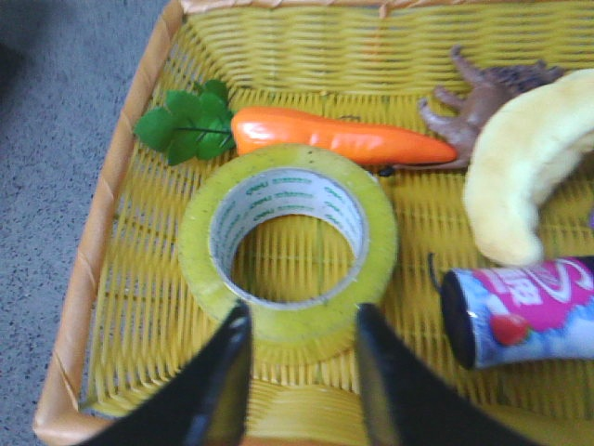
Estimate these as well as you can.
<question>Which is the closer of the two, pixel (220, 159) or pixel (117, 153)? Tell me briefly.</question>
<answer>The closer one is pixel (117, 153).</answer>
<question>For this image, determine the depth of pixel (92, 323). Tell me briefly.</question>
<answer>Somewhere near 213 mm.</answer>
<question>Need depth of pixel (575, 310) from the camera. Tell me briefly.</question>
<answer>Somewhere near 204 mm.</answer>
